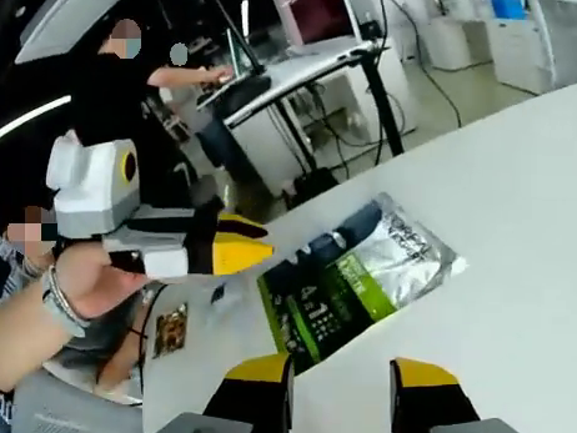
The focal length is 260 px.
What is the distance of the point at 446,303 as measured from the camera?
0.150 metres

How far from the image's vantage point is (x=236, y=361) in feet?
0.663

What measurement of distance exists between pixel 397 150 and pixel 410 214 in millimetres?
493

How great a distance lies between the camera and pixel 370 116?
5.368 feet

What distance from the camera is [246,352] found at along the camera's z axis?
8.02 inches

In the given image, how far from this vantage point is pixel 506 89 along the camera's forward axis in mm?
1666

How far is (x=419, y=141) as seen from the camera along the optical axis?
1.657 meters

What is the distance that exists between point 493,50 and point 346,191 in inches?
109.08

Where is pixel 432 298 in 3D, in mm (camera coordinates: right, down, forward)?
(99, 58, 158)

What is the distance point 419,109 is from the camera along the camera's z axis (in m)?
2.027

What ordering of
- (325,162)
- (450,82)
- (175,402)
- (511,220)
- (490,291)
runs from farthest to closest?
(450,82) > (325,162) > (175,402) > (511,220) > (490,291)

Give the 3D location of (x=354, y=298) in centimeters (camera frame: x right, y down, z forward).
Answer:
(4.9, 6.3, 19.1)

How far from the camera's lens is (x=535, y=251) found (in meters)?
0.133

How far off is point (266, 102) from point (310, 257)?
0.793ft

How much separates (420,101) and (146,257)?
2.633m

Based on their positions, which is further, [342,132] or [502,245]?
[342,132]

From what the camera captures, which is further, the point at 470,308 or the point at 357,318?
the point at 357,318

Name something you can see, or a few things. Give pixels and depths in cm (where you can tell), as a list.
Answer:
- packet [354, 281]: 20.2 cm
- person [128, 87]
- white table [572, 236]
